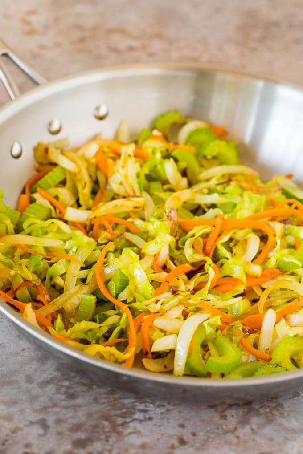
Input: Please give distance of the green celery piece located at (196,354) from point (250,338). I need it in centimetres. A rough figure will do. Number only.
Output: 4
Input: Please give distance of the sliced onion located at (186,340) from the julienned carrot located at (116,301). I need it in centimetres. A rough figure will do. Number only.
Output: 5
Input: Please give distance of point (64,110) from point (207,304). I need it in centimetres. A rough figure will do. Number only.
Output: 21
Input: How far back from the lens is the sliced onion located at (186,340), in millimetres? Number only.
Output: 450
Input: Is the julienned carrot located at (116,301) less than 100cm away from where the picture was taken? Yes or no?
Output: yes
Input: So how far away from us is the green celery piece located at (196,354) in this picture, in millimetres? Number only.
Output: 451
